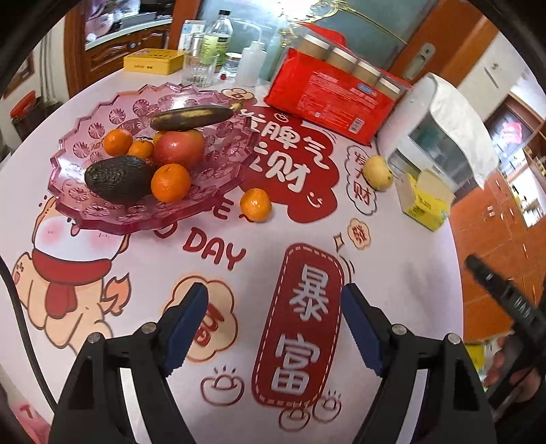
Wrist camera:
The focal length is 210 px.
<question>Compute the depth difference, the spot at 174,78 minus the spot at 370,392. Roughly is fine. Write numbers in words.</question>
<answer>eighteen centimetres</answer>
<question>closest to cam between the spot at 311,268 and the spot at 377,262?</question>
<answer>the spot at 311,268</answer>
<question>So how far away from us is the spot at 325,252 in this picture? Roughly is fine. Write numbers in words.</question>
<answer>twenty-eight centimetres</answer>
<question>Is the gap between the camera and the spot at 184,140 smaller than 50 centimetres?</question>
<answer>yes</answer>
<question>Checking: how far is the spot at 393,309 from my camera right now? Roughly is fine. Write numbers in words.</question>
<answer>twenty-eight centimetres</answer>
